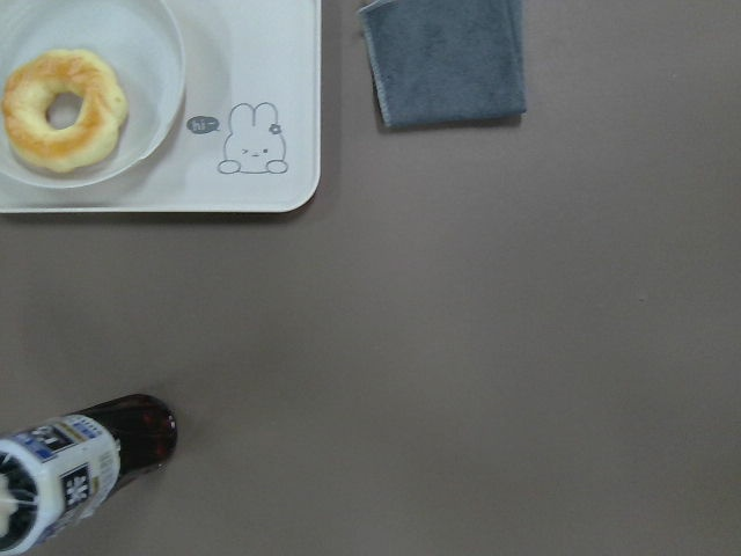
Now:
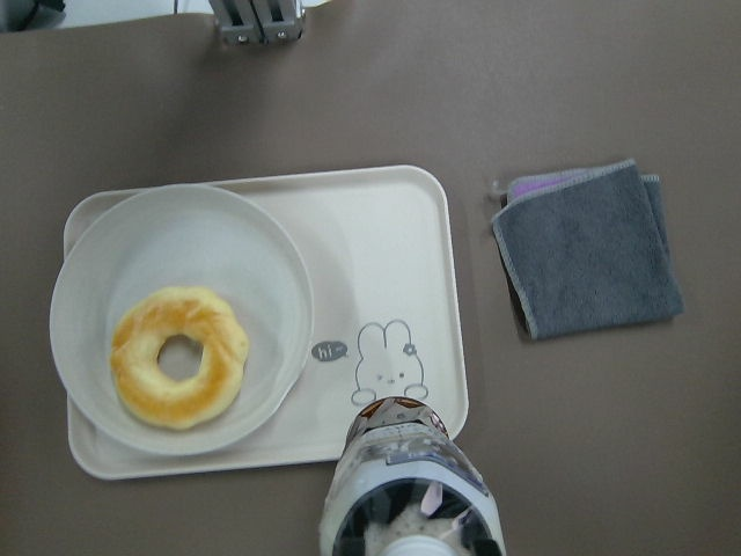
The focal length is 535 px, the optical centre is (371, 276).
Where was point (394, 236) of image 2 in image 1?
[272, 29]
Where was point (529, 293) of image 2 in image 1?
[386, 84]
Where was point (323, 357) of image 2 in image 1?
[197, 129]
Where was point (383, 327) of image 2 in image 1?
[254, 107]
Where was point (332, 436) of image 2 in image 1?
[197, 196]
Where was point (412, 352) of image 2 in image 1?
[277, 132]
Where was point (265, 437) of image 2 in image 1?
[137, 194]
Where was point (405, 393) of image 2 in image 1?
[267, 166]
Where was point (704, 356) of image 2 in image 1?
[544, 157]
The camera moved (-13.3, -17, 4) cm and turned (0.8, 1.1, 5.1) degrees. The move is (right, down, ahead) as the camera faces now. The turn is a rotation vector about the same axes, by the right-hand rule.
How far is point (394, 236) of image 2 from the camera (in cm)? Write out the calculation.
Match in image 1: (272, 29)
Lens distortion: small
With the camera's turn undone = (272, 29) rotated by (-0.8, -1.1, -5.1) degrees = (241, 47)
Shift in y = 47 − 236 = -189 px
Pixels from centre = 47 − 276 = -229 px
Depth = (focal length × move down − pixels from centre × move ahead) ÷ shift = (535 × (-17) − (-229) × 4) ÷ (-189) = (-9095 − (-916)) ÷ (-189) = -8179 ÷ (-189) = 43.3 cm
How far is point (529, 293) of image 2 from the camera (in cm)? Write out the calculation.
Match in image 1: (386, 84)
Lens distortion: small
With the camera's turn undone = (386, 84) rotated by (-0.8, -1.1, -5.1) degrees = (359, 92)
Shift in y = 92 − 293 = -201 px
Pixels from centre = 92 − 276 = -184 px
Depth = (focal length × move down − pixels from centre × move ahead) ÷ shift = (535 × (-17) − (-184) × 4) ÷ (-201) = (-9095 − (-736)) ÷ (-201) = -8359 ÷ (-201) = 41.6 cm
